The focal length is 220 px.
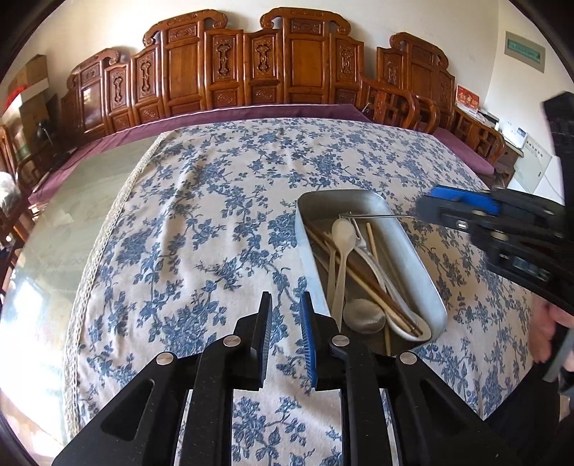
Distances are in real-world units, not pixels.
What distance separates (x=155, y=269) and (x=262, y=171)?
258 millimetres

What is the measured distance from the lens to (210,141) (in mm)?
482

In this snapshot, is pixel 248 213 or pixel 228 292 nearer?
pixel 228 292

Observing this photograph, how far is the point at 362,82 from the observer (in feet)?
3.237

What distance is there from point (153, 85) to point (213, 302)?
1380 millimetres

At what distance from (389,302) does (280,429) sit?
170 millimetres

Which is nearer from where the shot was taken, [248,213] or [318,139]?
[248,213]

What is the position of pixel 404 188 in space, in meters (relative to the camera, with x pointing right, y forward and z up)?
(0.238, 0.389, 0.112)

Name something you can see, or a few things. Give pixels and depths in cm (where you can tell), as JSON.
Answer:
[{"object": "metal tray", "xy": [423, 272], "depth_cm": 20.6}, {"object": "tablecloth", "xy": [215, 222], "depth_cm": 30.9}, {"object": "glass-topped table", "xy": [71, 215]}, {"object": "ceramic spoon", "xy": [364, 315], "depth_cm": 20.9}]

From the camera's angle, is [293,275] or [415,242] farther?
[415,242]

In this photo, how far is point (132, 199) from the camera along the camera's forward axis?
0.344 m

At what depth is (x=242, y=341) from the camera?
80mm

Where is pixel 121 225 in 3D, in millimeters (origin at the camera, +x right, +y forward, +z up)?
(-285, 301, 32)

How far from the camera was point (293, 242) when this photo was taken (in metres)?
0.290

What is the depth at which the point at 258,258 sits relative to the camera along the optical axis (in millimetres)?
272

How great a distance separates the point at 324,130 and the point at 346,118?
0.540 m

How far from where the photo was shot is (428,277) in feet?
0.648

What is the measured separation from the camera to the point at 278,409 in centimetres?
16.2
